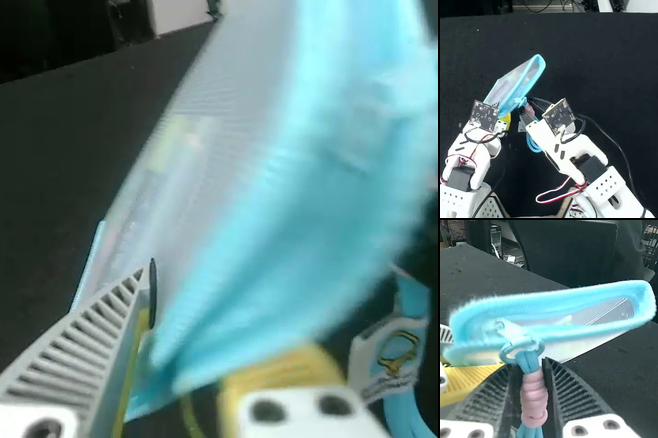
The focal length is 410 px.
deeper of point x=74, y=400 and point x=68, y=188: point x=68, y=188
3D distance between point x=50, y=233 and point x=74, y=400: 24.0 cm
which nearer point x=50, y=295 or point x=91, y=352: point x=91, y=352
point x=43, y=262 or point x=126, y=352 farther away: point x=43, y=262
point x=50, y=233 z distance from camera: 29.7 cm
